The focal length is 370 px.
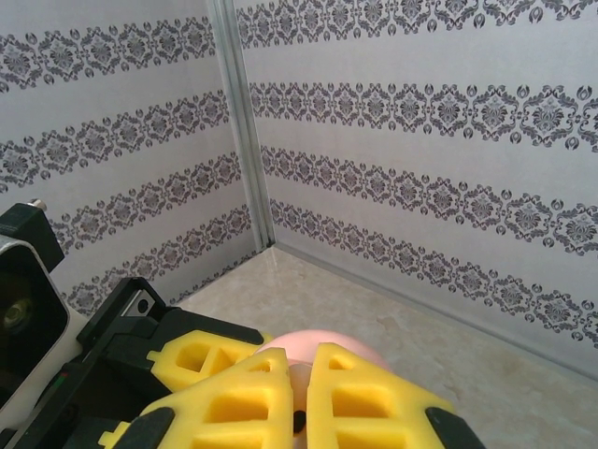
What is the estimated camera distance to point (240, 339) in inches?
5.24

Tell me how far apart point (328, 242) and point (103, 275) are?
1.503 ft

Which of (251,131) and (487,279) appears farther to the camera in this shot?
(251,131)

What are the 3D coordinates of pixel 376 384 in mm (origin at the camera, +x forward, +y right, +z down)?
(71, 15, 30)

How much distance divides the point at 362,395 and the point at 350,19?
1.957ft

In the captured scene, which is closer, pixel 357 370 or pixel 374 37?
pixel 357 370

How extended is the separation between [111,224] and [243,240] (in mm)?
324

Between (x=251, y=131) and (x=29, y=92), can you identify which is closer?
(x=29, y=92)

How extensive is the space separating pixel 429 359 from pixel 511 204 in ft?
0.84

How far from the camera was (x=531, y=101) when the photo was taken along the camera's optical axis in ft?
1.42

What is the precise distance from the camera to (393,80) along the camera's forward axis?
1.787ft

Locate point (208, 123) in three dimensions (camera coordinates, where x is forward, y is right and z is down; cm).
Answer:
(77.3, -19.1, -22.0)

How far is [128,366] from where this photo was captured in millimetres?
126

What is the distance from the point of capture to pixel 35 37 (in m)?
0.54

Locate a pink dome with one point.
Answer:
(313, 341)

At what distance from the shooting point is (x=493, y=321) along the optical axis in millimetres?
593

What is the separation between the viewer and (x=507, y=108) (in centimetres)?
45.3

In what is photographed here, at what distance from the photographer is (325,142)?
0.69m
